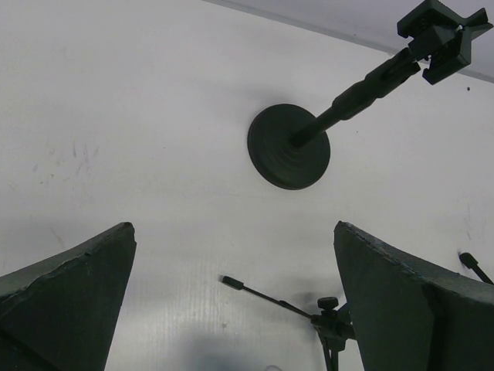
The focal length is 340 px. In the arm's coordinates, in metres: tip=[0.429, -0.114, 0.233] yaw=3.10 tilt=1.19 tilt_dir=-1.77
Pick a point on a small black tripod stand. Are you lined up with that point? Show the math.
Small black tripod stand: pixel (332, 322)
Spot straight below the gripper: (163, 263)
Gap right in the image ≈ 0.166 m
Gap up in the image ≈ -0.056 m
Image right, in the arm's axes = (cos(yaw), sin(yaw)) = (cos(3.10), sin(3.10)) = (-0.999, 0.042)
Image up, in the arm's axes = (-sin(yaw), cos(yaw)) = (-0.042, -0.999)
Move = gap right · image right + gap up · image up = 0.166 · (-0.999, 0.042) + (-0.056) · (-0.042, -0.999) = (-0.163, 0.063) m
New position = tip + move = (0.429, -0.114) + (-0.163, 0.063) = (0.266, -0.051) m
Length of the move = √((-0.163)² + 0.063²) = 0.175 m
Lined up (within 0.02 m)? 0.175 ≥ 0.02, so no
